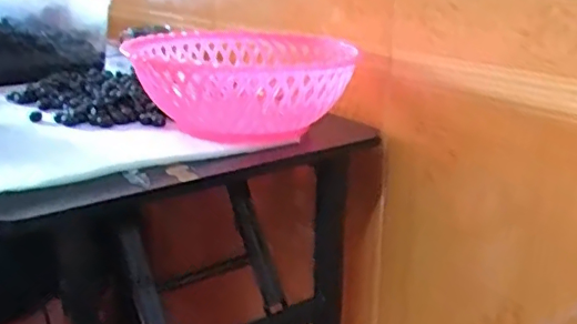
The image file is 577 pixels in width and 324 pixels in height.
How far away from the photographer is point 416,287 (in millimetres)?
946

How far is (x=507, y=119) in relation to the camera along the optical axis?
0.73m

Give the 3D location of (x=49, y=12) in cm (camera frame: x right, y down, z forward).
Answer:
(-86.9, -54.2, 227.0)

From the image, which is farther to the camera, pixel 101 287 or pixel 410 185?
pixel 410 185

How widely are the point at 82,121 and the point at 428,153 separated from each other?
512 mm

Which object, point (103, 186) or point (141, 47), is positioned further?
point (141, 47)

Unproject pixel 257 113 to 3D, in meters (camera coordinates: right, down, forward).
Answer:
(-0.036, -0.057, 0.743)

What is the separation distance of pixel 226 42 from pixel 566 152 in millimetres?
543

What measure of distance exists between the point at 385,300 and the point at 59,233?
0.54m

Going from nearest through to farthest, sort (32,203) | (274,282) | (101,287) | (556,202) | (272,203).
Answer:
(32,203) < (556,202) < (101,287) < (274,282) < (272,203)

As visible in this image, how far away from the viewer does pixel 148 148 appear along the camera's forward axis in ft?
2.93

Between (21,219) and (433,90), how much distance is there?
1.693ft

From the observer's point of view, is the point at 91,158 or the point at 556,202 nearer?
the point at 556,202

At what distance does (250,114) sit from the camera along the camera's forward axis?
2.451ft

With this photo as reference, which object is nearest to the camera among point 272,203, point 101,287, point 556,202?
point 556,202

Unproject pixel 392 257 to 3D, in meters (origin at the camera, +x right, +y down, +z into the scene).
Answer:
(0.158, 0.146, 0.950)

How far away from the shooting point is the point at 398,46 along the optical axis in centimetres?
85.7

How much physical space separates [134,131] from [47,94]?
10.97 inches

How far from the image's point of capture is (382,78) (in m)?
0.89

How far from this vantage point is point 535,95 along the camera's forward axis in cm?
69.8

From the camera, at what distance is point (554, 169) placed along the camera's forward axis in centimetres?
69.7

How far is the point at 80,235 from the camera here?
2.177ft

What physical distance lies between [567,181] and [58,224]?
54.3cm
